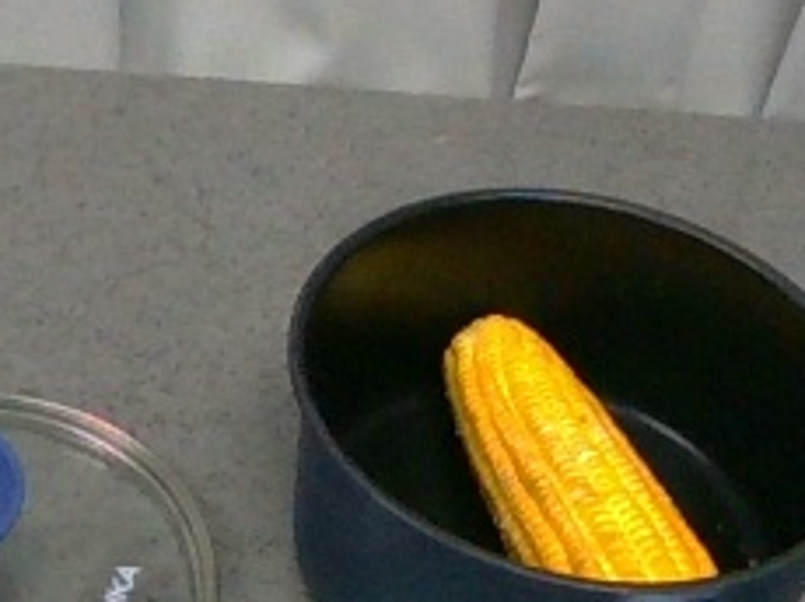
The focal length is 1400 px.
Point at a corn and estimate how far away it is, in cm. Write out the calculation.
Position in the image: (575, 502)
Edges: (494, 519), (617, 431)
Size in the image = √((617 − 494)² + (519 − 431)²) = 151 px
Real size ≈ 4.5 cm
Distance = focal length × real size ÷ size in the image = 1400 × 4.5 ÷ 151 = 41.7 cm
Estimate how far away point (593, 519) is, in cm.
39.0
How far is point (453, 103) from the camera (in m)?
0.702
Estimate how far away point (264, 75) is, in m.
0.716
